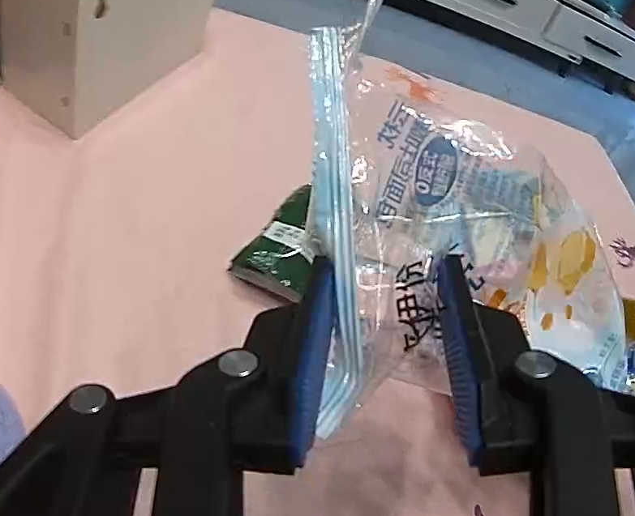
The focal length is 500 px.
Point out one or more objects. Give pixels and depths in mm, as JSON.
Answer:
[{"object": "pink patterned table cover", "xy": [79, 242], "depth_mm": 297}]

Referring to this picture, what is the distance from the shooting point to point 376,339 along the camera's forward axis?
134 mm

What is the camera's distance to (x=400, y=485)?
10.50 inches

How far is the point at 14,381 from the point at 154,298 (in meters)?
0.10

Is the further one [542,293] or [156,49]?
[156,49]

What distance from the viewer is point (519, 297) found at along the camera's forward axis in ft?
0.47

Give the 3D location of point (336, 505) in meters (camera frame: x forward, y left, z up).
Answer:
(0.250, -0.006, -0.138)

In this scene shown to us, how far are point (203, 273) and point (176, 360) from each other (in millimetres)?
65

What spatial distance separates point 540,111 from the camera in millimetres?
1647

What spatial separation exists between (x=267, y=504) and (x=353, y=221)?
0.18 m

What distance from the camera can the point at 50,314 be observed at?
0.26 metres

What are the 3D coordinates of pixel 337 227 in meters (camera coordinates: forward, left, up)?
(0.126, -0.005, 0.008)

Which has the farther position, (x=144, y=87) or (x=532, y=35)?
(x=532, y=35)

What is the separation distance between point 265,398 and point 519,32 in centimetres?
216.3

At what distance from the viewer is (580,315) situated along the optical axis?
14.5 cm

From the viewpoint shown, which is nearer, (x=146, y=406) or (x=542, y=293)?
(x=146, y=406)

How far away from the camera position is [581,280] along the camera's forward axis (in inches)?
5.72

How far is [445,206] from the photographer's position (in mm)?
140
